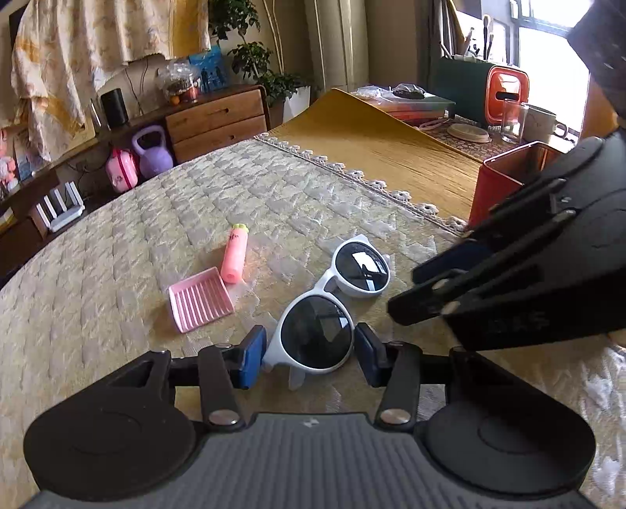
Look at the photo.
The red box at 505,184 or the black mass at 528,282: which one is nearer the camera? The black mass is nearer.
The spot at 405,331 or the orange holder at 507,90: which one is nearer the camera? The spot at 405,331 is nearer.
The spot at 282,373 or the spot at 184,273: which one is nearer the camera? The spot at 282,373 is nearer.
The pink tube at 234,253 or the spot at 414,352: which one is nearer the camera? The spot at 414,352 is nearer.
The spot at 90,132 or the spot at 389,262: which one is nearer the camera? The spot at 389,262 is nearer.
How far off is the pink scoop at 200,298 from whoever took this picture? Looks like 8.0in.
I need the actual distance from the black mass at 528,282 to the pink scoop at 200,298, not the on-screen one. Somewhere around 7.8in.
